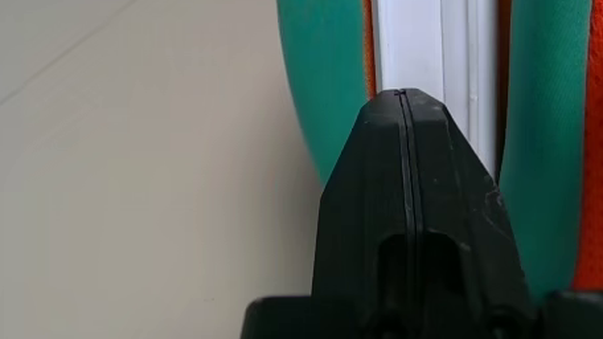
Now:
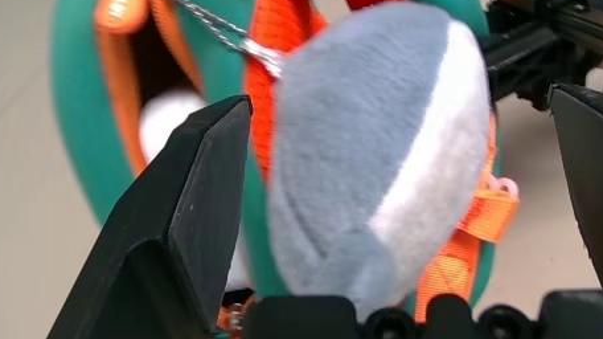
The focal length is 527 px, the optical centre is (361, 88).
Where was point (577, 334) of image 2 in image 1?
on the gripper
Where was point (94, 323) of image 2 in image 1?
on the gripper
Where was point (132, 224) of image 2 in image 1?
on the gripper
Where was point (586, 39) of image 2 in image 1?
out of view
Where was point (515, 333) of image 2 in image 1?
on the gripper
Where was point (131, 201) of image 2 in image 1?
on the gripper
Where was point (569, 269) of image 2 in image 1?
out of view
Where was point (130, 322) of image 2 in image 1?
on the gripper
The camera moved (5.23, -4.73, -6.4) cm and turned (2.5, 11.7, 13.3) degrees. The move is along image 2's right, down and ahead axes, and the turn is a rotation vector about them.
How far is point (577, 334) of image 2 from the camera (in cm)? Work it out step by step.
Same point in image 1: it moves with the camera, so can't triangulate
Estimated depth ≈ 6.0 cm
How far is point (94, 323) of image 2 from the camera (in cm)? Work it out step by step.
Same point in image 1: it moves with the camera, so can't triangulate
Estimated depth ≈ 6.5 cm
